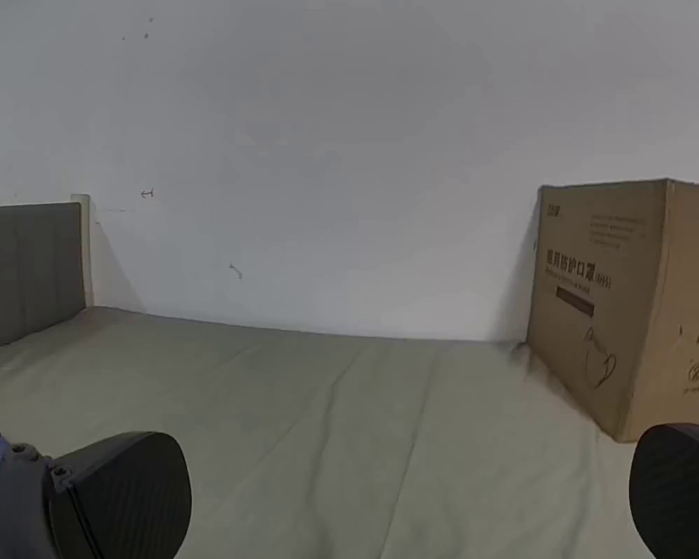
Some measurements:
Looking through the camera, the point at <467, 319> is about one hundred nineteen centimetres away.
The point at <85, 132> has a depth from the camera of one hundred nineteen centimetres.
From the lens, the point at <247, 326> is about one hundred twenty-six centimetres away.
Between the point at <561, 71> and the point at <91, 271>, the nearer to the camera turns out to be the point at <561, 71>.
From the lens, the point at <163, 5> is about one hundred eight centimetres away.
